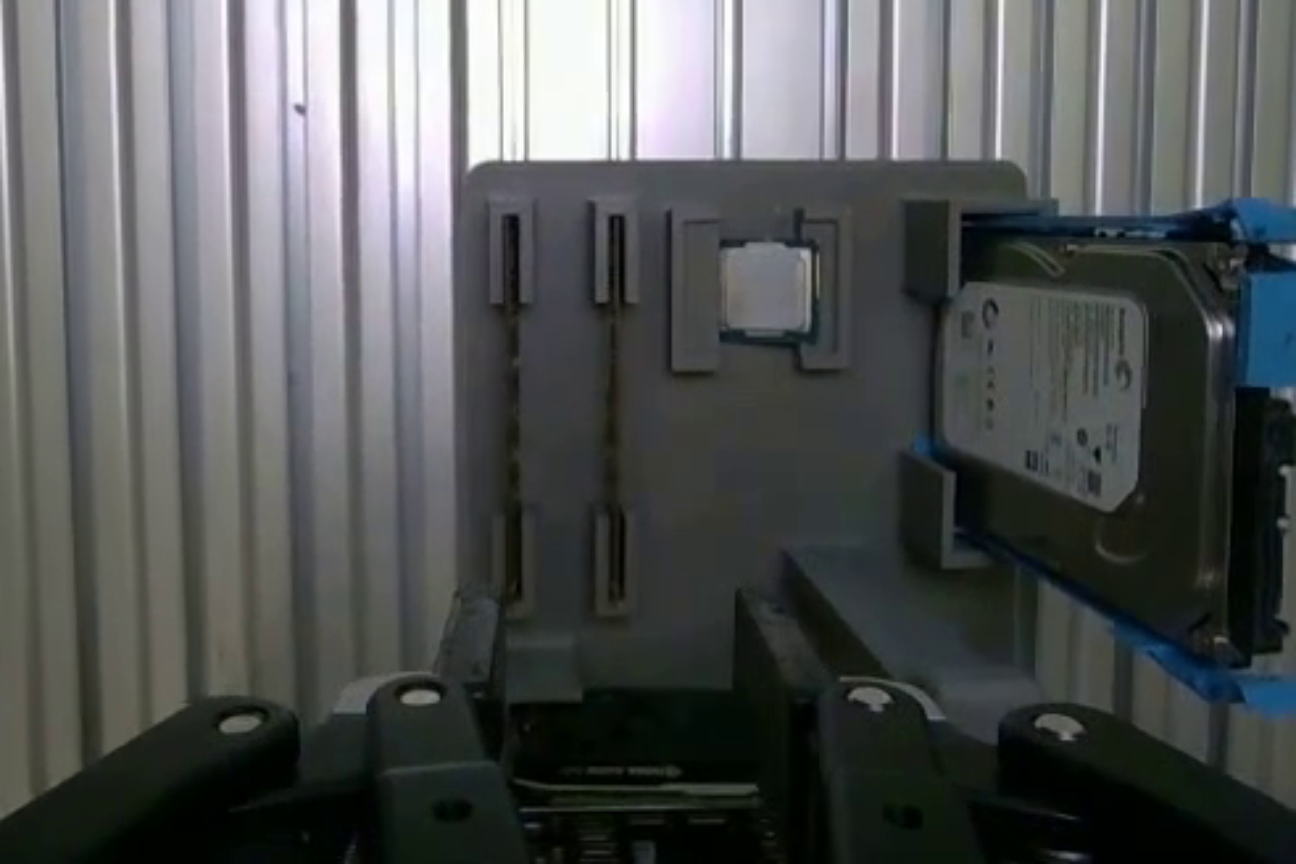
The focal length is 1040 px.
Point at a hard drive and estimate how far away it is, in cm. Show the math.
Pixel: (1115, 454)
Edge pixels: (1107, 610), (1123, 239)
Size in pixels = √((1123 − 1107)² + (610 − 239)²) = 371 px
Actual size ≈ 10.0 cm
Depth = focal length × actual size ÷ size in pixels = 1040 × 10.0 ÷ 371 = 28.0 cm
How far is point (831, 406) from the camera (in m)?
0.382
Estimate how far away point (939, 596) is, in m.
0.390
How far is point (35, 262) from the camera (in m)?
0.372
